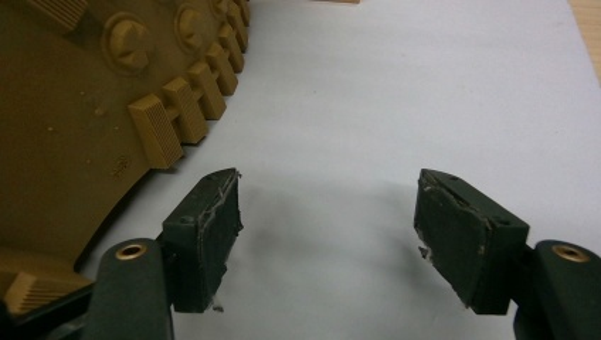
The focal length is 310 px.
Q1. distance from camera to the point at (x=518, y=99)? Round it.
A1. Its depth is about 15 cm.

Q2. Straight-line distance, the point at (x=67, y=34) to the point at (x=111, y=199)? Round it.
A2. Around 6 cm.

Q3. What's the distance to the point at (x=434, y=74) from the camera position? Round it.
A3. 17 cm, roughly.

